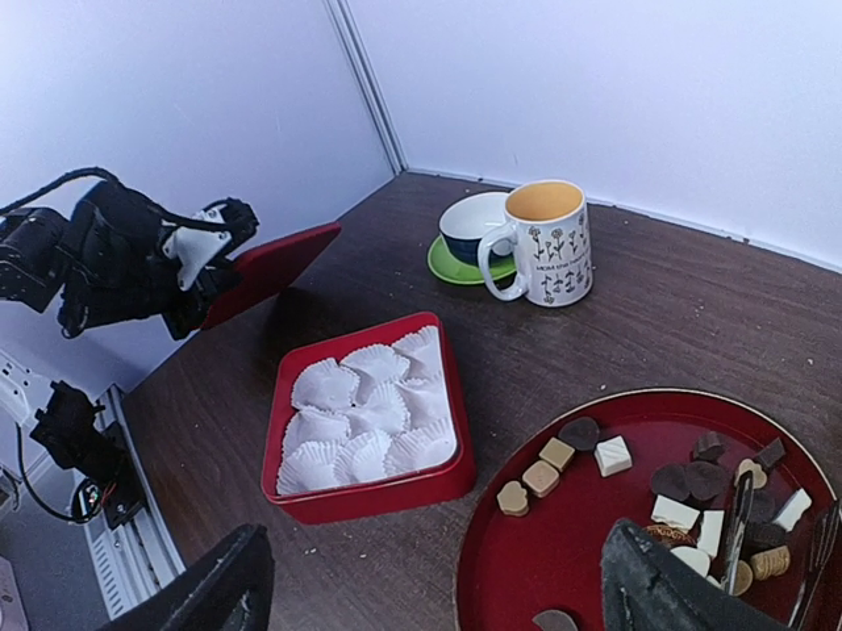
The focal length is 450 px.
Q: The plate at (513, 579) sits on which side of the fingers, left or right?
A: right
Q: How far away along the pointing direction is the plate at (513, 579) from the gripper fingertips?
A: approximately 12.5 centimeters
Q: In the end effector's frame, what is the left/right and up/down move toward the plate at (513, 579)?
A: 6.3 centimeters to the right, 21.5 centimeters down
